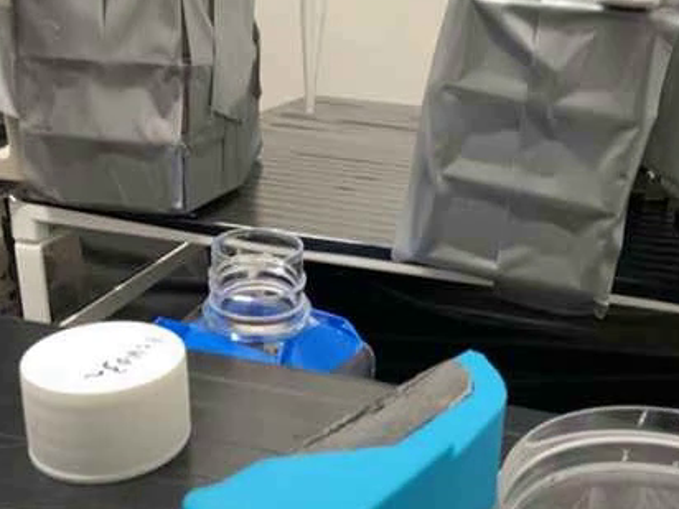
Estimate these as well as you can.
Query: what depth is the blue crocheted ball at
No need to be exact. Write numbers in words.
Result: not in frame
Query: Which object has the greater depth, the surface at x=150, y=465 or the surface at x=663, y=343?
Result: the surface at x=663, y=343
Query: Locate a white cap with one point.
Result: x=104, y=401
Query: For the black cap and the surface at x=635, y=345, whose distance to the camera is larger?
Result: not in the image
